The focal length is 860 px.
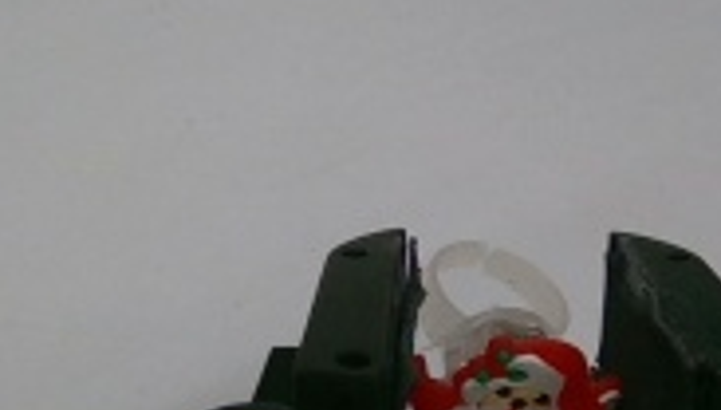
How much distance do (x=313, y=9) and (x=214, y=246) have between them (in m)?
0.090

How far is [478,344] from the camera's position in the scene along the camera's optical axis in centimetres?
9.3

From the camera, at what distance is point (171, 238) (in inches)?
7.41

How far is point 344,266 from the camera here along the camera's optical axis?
0.327 feet

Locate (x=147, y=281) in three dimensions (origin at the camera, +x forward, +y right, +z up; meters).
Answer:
(0.180, -0.043, -0.016)

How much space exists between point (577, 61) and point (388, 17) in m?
0.056

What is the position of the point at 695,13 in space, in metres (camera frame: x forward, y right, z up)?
(0.280, 0.111, 0.063)

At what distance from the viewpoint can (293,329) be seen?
0.579 feet

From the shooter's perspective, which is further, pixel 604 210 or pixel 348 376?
pixel 604 210

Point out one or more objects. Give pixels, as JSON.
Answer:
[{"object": "Santa ring", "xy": [502, 404]}]

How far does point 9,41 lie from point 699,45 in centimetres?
19.8

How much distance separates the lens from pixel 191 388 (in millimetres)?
165

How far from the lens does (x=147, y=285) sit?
17.9 cm

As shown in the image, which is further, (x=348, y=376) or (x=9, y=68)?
(x=9, y=68)

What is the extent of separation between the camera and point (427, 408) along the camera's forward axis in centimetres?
9.1

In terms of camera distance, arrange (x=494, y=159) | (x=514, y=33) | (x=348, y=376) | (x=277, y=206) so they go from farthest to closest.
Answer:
(x=514, y=33)
(x=494, y=159)
(x=277, y=206)
(x=348, y=376)

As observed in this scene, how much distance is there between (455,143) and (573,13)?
0.252ft

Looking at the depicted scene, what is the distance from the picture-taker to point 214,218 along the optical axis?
0.194 metres
